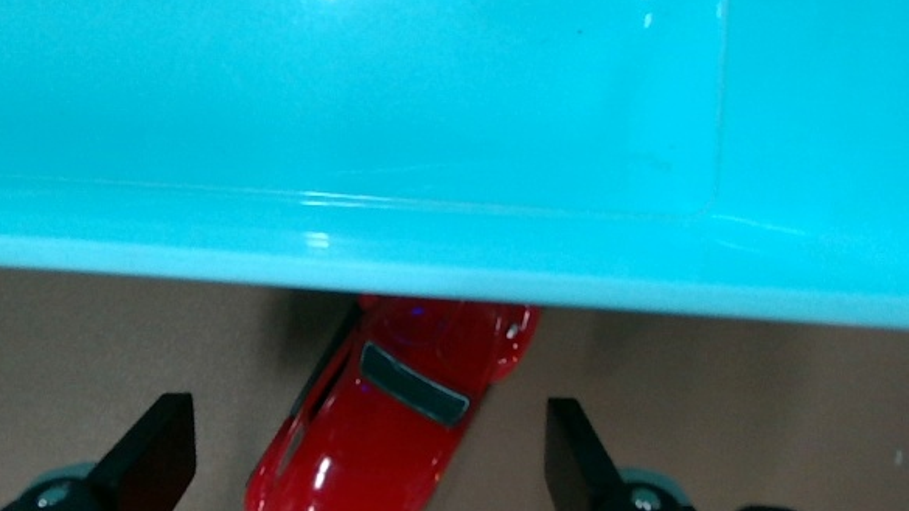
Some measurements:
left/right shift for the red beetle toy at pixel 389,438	0.4 centimetres to the right
